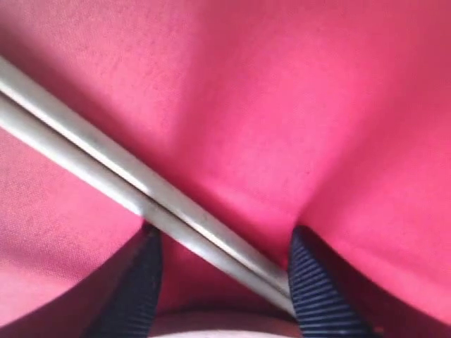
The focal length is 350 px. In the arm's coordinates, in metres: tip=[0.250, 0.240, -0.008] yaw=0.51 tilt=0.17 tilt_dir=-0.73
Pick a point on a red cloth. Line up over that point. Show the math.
Red cloth: at (296, 105)
Going straight down, the gripper lands at: (228, 252)
Error right in the picture: about 0.018 m
Error up in the picture: about 0.052 m
Picture right, in the arm's axes = (cos(yaw), sin(yaw)) = (cos(0.51), sin(0.51)) = (0.873, 0.488)
Picture up, in the arm's axes = (-sin(yaw), cos(yaw)) = (-0.488, 0.873)
Move = error right * picture right + error up * picture up = 0.018 * (0.873, 0.488) + 0.052 * (-0.488, 0.873) = (-0.010, 0.054) m
Target = tip + move = (0.250, 0.240) + (-0.010, 0.054) = (0.240, 0.294) m
Distance to move = sqrt((-0.010)^2 + 0.054^2) = 0.055 m
Already lined up (within 0.02 m)? 0.055 >= 0.02, so no
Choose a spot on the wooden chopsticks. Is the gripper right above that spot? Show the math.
Wooden chopsticks: at (106, 170)
Going straight down, the gripper lands at: (228, 252)
Error right in the picture: about -0.036 m
Error up in the picture: about 0.035 m
Picture right, in the arm's axes = (cos(yaw), sin(yaw)) = (cos(0.51), sin(0.51)) = (0.873, 0.488)
Picture up, in the arm's axes = (-sin(yaw), cos(yaw)) = (-0.488, 0.873)
Move = error right * picture right + error up * picture up = -0.036 * (0.873, 0.488) + 0.035 * (-0.488, 0.873) = (-0.049, 0.013) m
Target = tip + move = (0.250, 0.240) + (-0.049, 0.013) = (0.201, 0.253) m
Distance to move = sqrt((-0.049)^2 + 0.013^2) = 0.051 m
Lined up (within 0.02 m)? 0.051 >= 0.02, so no
